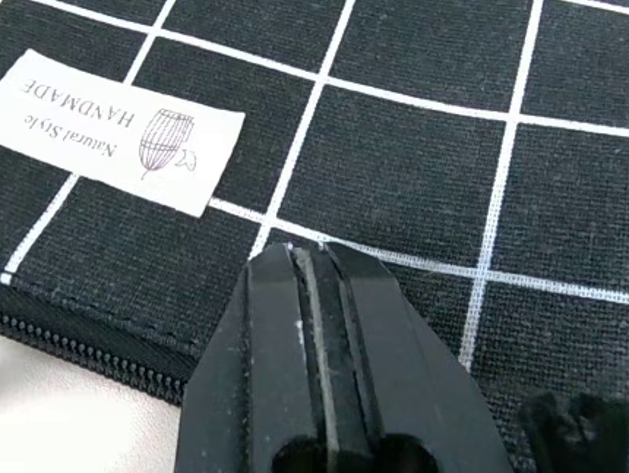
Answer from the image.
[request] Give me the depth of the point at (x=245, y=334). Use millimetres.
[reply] About 69 mm from the camera.
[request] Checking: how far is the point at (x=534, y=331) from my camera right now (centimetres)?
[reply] It's roughly 9.8 cm from the lens.
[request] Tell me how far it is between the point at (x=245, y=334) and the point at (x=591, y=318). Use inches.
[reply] That's roughly 2.4 in.
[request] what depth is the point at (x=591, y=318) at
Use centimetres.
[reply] That's 9.8 cm.
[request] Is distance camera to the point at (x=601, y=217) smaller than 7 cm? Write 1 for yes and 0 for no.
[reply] 0
